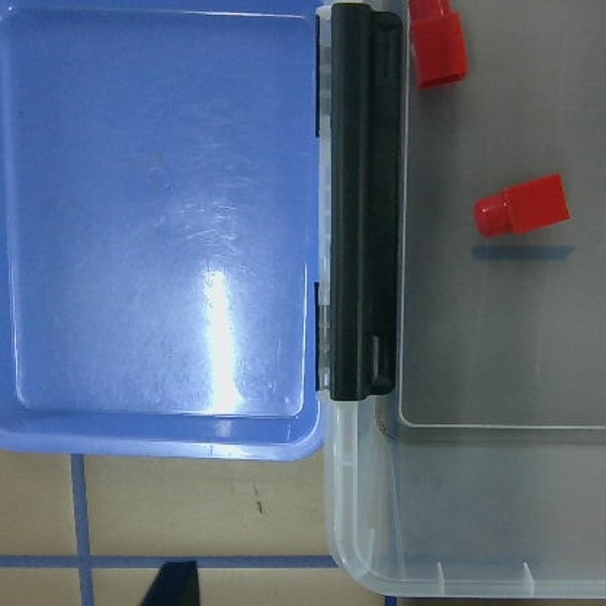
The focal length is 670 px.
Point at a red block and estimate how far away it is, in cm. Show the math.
Pixel: (532, 205)
Endpoints: (477, 221), (565, 196)
Size in pixels = √((565 − 477)² + (221 − 196)²) = 91 px
True size ≈ 5.8 cm
Depth = focal length × true size ÷ size in pixels = 670 × 5.8 ÷ 91 = 42.7 cm
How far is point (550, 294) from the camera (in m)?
0.483
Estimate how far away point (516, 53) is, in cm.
45.7
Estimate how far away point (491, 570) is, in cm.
34.4
